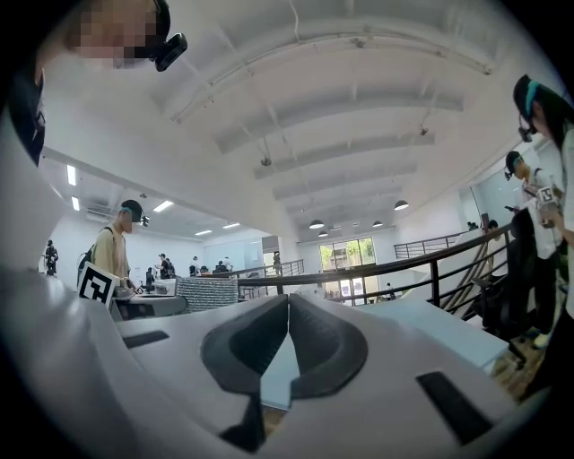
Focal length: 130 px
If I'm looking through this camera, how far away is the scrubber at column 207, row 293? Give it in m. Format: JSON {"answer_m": 0.233}
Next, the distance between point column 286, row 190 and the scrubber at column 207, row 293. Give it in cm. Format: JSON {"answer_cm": 510.2}
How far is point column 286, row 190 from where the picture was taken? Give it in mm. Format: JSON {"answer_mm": 5077}
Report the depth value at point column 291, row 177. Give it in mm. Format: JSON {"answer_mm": 4376}
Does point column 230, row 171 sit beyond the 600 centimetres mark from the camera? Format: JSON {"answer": false}
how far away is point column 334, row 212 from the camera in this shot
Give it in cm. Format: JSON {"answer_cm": 650.2}
